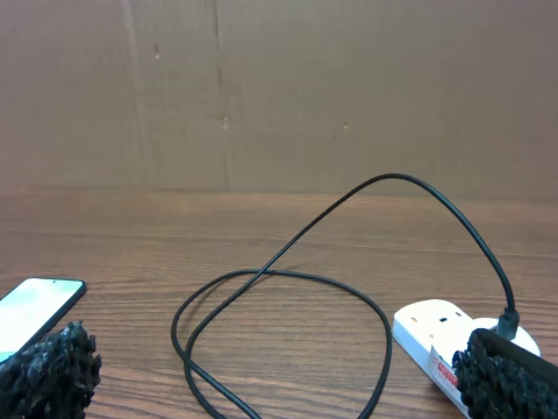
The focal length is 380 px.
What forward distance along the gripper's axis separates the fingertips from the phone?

22.2 cm

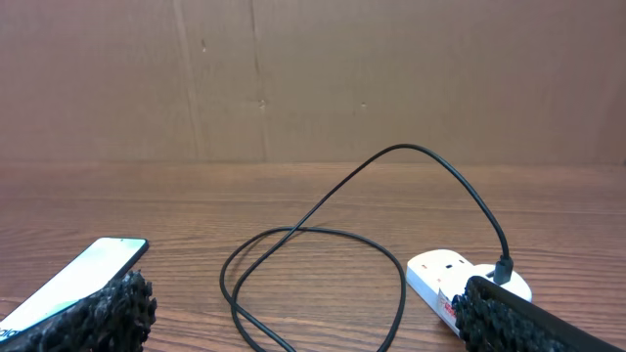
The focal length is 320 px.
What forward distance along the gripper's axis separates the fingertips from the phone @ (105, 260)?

23.1 cm

